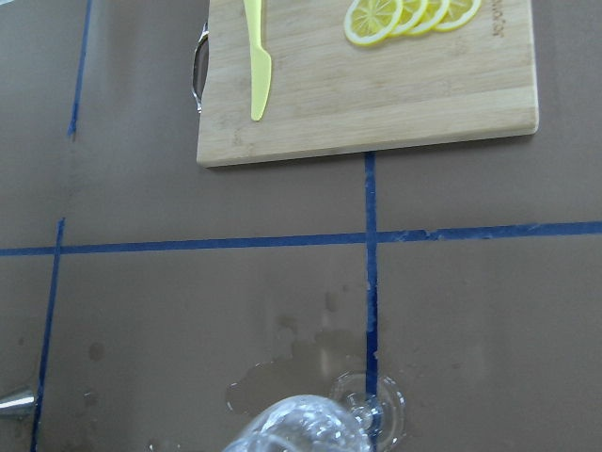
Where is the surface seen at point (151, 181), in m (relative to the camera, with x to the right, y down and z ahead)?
(-0.178, -0.051, 0.514)

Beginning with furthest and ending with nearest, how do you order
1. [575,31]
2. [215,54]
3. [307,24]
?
[215,54], [307,24], [575,31]

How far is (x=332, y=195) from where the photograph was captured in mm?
427

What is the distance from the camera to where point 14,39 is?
2.192ft

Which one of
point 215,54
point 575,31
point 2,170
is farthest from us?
point 2,170

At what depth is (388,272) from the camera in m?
0.393

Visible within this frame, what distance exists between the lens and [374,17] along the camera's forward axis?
0.418m

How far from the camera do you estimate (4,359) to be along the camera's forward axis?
55.1 centimetres

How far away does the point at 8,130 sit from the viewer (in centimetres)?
63.2

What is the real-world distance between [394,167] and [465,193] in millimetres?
68

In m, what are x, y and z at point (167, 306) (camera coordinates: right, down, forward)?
(-0.146, 0.089, 0.474)

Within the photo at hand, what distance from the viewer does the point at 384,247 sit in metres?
0.399

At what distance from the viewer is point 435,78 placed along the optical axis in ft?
1.290

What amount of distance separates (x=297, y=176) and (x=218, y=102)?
0.415 feet

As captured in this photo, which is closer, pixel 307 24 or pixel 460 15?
pixel 460 15

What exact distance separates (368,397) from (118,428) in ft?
0.915

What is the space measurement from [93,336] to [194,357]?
0.141 meters

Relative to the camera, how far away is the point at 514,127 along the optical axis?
0.362 metres

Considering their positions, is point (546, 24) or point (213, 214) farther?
point (213, 214)

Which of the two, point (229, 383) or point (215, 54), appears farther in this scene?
point (215, 54)

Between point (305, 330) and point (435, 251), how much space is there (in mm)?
140

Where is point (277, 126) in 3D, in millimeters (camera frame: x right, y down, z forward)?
(-25, -100, 445)

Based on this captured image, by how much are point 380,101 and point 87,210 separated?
1.252ft
